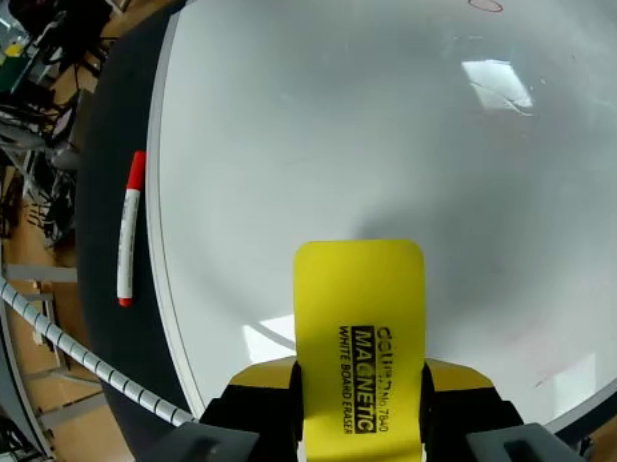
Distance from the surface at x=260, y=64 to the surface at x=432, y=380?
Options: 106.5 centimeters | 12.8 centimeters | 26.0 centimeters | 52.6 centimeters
26.0 centimeters
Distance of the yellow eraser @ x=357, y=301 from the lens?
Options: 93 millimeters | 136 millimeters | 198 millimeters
93 millimeters
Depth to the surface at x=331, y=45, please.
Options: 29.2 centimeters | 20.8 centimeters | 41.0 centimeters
20.8 centimeters
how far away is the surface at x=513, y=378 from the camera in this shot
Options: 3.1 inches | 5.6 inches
5.6 inches
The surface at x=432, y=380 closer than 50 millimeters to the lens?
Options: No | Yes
No
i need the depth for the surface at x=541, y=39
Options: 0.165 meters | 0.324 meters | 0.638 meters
0.165 meters
